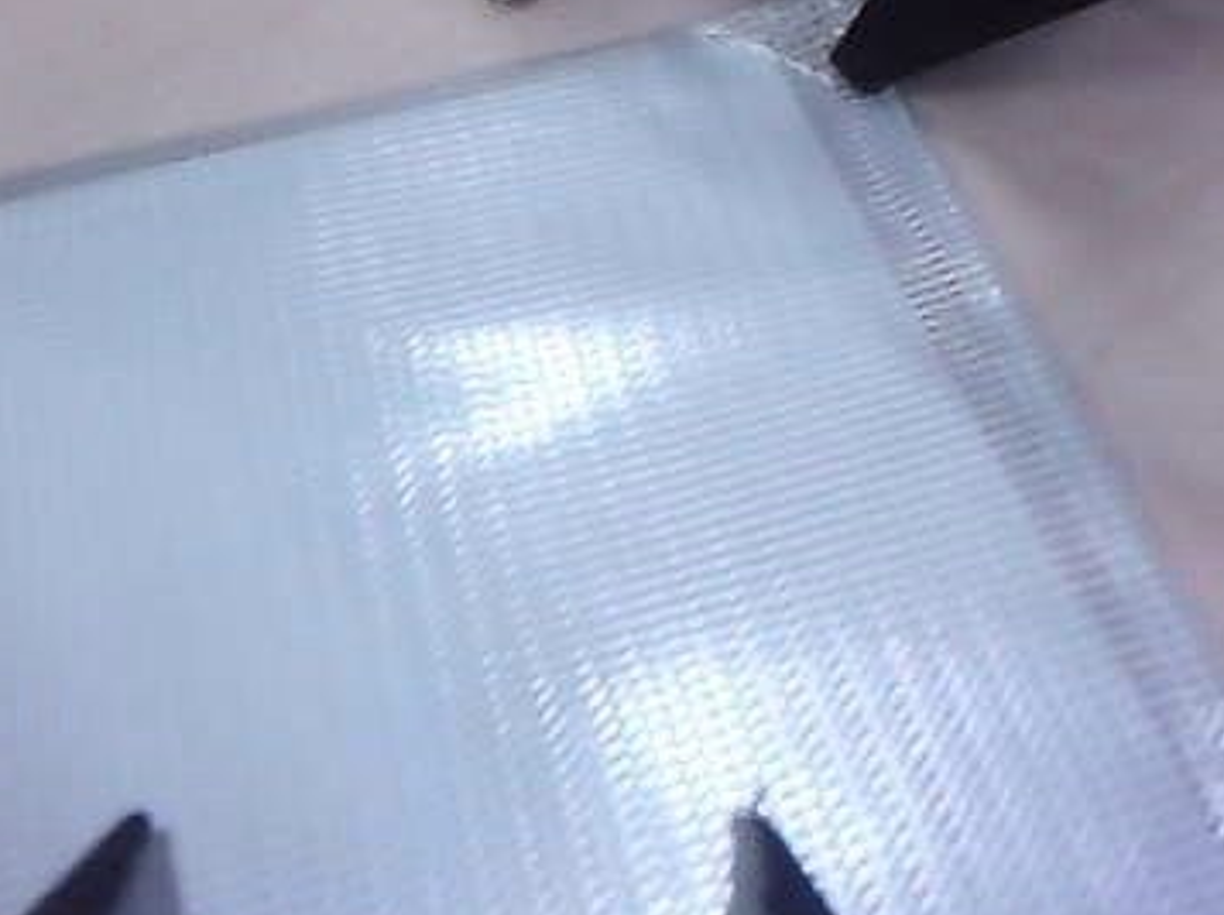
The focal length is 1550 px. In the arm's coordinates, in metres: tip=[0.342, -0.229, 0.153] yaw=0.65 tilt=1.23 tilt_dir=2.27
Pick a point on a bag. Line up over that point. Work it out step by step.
Bag: at (330, 484)
Spot straight below the gripper: below the image
Offset right in the image: about -0.050 m
Offset up in the image: about 0.105 m
Image right, in the arm's axes = (cos(yaw), sin(yaw)) = (cos(0.65), sin(0.65)) = (0.796, 0.605)
Image up, in the arm's axes = (-sin(yaw), cos(yaw)) = (-0.605, 0.796)
Move = offset right * image right + offset up * image up = -0.050 * (0.796, 0.605) + 0.105 * (-0.605, 0.796) = (-0.103, 0.053) m
Goal = tip + move = (0.342, -0.229) + (-0.103, 0.053) = (0.239, -0.176) m
Distance to move = sqrt((-0.103)^2 + 0.053^2) = 0.116 m
Lined up already (within 0.02 m)? 0.116 >= 0.02, so no
